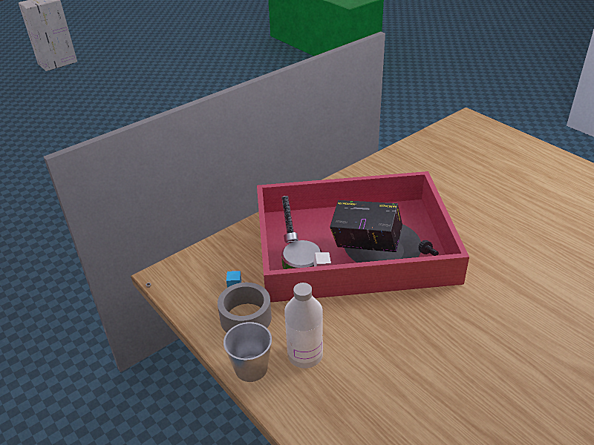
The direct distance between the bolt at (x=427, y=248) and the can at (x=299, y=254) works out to 0.26 m.
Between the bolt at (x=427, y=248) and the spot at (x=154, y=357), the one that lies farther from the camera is the spot at (x=154, y=357).
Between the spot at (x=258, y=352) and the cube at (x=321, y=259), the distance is 0.23 m.
